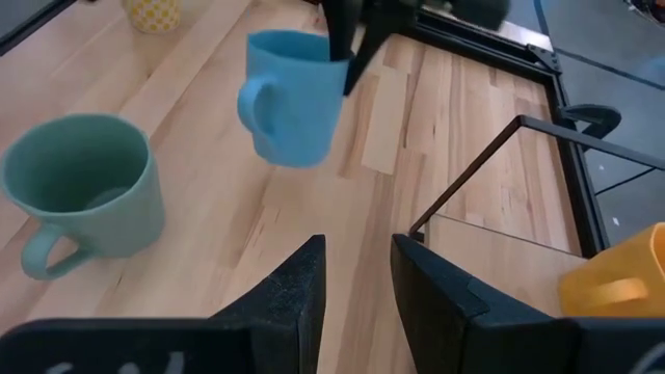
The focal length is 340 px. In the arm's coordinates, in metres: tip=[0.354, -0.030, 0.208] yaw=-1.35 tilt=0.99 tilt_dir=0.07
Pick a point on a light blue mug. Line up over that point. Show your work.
Light blue mug: at (293, 96)
Spot straight below the gripper: (285, 355)
Gap right in the image ≈ -0.025 m (measured parallel to the ground, though from here the point appears right of the landing spot)
Gap up in the image ≈ 0.159 m
Image right, in the arm's axes = (cos(yaw), sin(yaw)) = (cos(-1.35), sin(-1.35)) = (0.219, -0.976)
Image up, in the arm's axes = (-sin(yaw), cos(yaw)) = (0.976, 0.219)
Move = gap right * image right + gap up * image up = -0.025 * (0.219, -0.976) + 0.159 * (0.976, 0.219) = (0.150, 0.059) m
Target = tip + move = (0.354, -0.030) + (0.150, 0.059) = (0.504, 0.029) m
Length of the move = sqrt(0.150^2 + 0.059^2) = 0.161 m
Already lined up (within 0.02 m)? 0.161 >= 0.02, so no
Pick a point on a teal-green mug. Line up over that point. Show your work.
Teal-green mug: at (80, 189)
Spot straight below the gripper: (285, 355)
Gap right in the image ≈ -0.193 m
Gap up in the image ≈ 0.116 m
Image right, in the arm's axes = (cos(yaw), sin(yaw)) = (cos(-1.35), sin(-1.35)) = (0.219, -0.976)
Image up, in the arm's axes = (-sin(yaw), cos(yaw)) = (0.976, 0.219)
Move = gap right * image right + gap up * image up = -0.193 * (0.219, -0.976) + 0.116 * (0.976, 0.219) = (0.071, 0.214) m
Target = tip + move = (0.354, -0.030) + (0.071, 0.214) = (0.425, 0.184) m
Length of the move = sqrt(0.071^2 + 0.214^2) = 0.225 m
Already lined up (within 0.02 m)? 0.225 >= 0.02, so no
